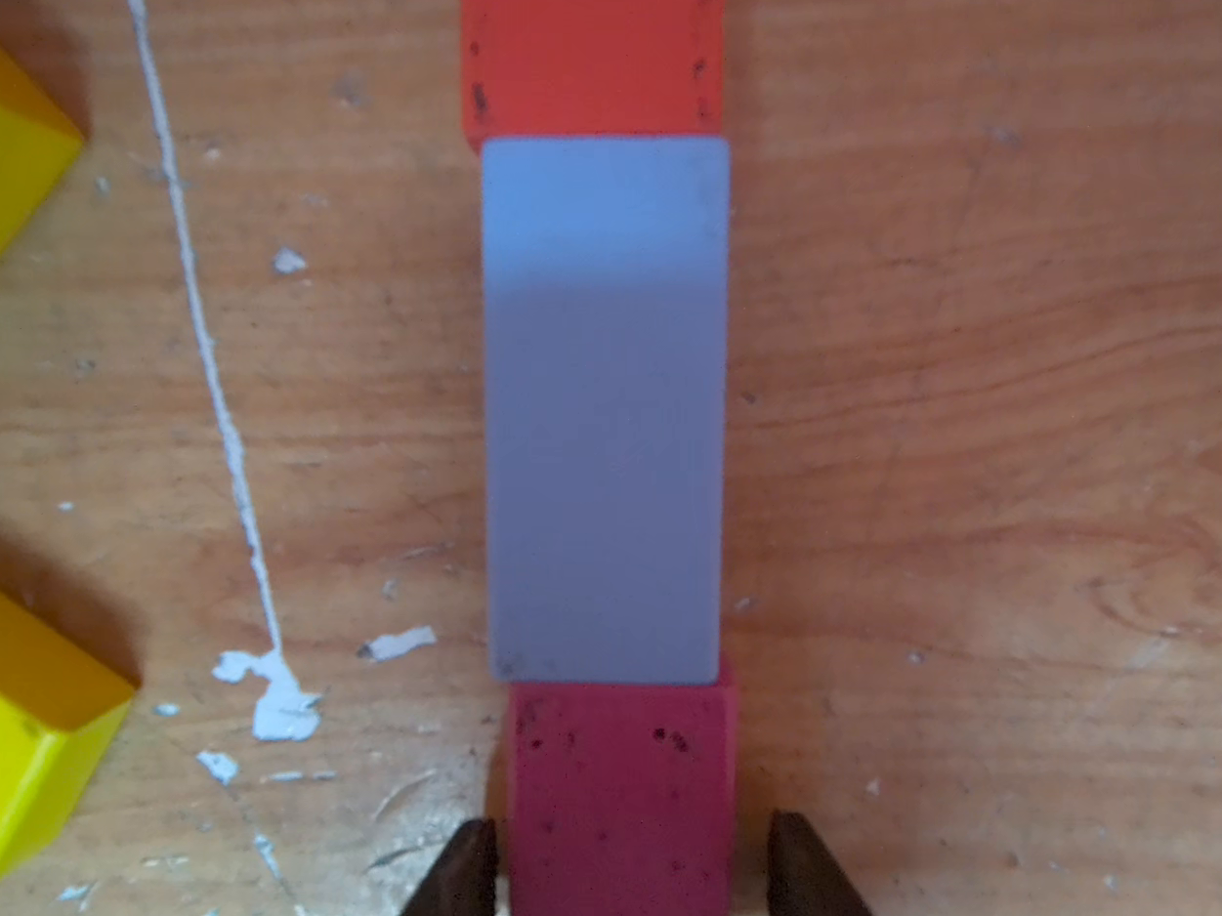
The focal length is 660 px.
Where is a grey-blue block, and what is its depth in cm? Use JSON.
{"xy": [606, 404], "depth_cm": 7.9}
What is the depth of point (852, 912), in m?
0.074
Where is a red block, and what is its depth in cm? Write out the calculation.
Location: (591, 19)
Endpoints: (462, 28), (723, 28)
Size in pixels = 723 − 462 = 261 px
Physical size ≈ 2.9 cm
Depth = focal length × physical size / size in pixels = 660 × 2.9 / 261 = 7.3 cm
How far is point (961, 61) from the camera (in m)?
0.086
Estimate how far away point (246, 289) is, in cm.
9.4
